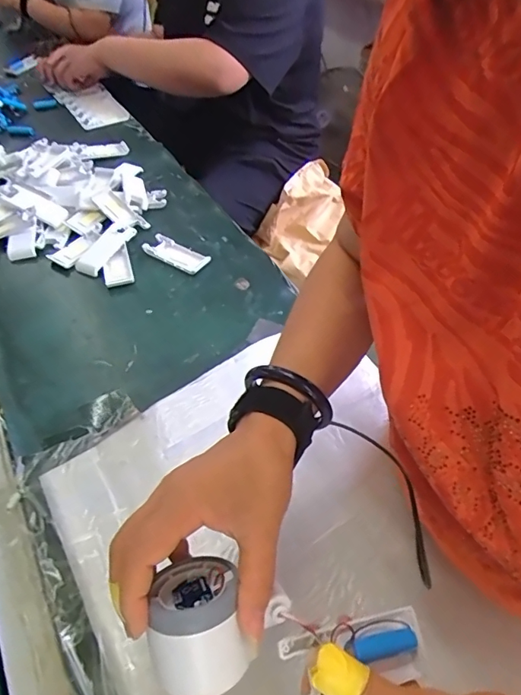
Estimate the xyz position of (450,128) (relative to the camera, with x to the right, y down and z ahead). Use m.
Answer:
(0.090, -0.104, 0.223)

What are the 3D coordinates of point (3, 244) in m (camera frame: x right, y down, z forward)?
(-0.390, -0.157, 0.719)

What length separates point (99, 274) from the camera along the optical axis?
69.5 cm

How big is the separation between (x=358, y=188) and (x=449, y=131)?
0.08 metres

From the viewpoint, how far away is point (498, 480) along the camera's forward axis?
24.3 cm

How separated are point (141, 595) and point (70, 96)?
3.754 feet

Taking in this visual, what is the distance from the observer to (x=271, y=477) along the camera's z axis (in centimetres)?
29.3

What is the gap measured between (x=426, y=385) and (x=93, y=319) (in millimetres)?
488

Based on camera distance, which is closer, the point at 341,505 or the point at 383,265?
the point at 383,265

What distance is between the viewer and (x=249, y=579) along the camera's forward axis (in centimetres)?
27.1

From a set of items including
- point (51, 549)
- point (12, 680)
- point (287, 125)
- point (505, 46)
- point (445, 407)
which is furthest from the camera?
point (287, 125)

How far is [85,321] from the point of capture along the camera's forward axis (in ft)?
2.07

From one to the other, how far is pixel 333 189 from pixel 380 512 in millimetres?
1095

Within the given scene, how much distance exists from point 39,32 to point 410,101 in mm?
1596

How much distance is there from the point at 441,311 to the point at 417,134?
0.297ft

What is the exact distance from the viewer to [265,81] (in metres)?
1.05

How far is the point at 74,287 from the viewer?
0.68 meters

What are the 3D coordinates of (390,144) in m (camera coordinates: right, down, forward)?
(0.065, -0.101, 0.234)

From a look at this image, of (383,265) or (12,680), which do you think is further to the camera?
(12,680)

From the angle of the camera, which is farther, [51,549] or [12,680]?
[51,549]

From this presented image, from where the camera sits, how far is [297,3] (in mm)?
1009

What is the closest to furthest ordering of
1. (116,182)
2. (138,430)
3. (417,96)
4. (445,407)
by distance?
(417,96), (445,407), (138,430), (116,182)

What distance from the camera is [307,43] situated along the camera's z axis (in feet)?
3.58
